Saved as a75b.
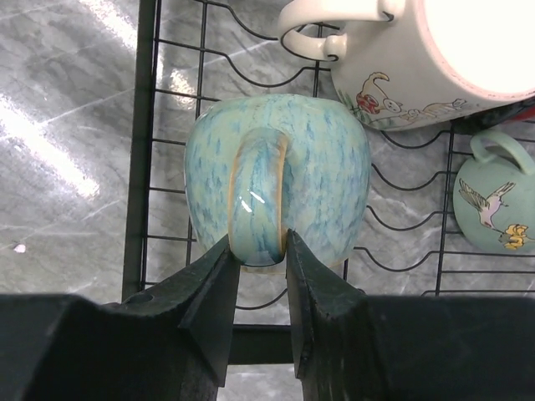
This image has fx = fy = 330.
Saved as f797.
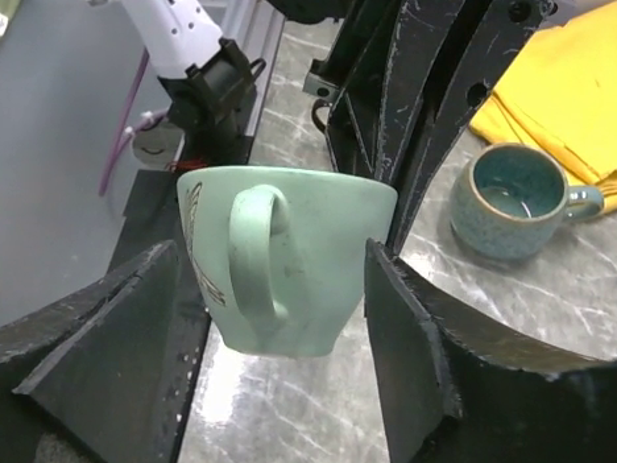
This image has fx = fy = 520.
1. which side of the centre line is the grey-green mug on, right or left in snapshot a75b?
Right
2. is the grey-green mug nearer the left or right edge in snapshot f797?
Right
